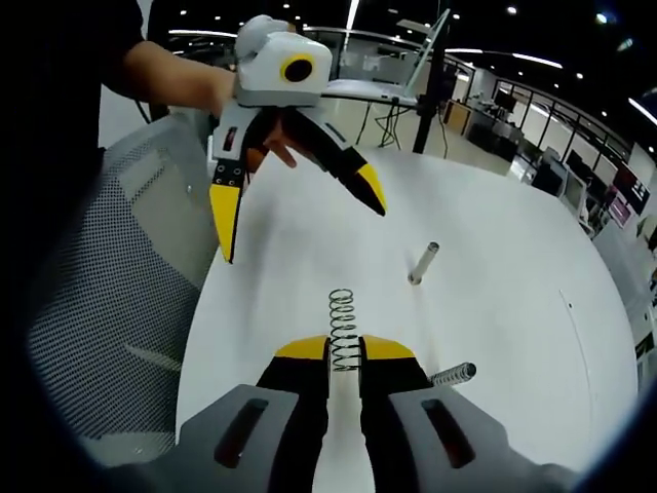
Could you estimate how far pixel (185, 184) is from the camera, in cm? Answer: 21.4 centimeters.
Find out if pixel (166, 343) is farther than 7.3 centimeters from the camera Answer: Yes.
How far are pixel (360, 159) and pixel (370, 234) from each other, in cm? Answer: 11.8 centimeters.
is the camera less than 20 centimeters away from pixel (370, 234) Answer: No.
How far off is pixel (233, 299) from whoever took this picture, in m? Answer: 0.197 meters.
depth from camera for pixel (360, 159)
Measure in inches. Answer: 7.4 inches.
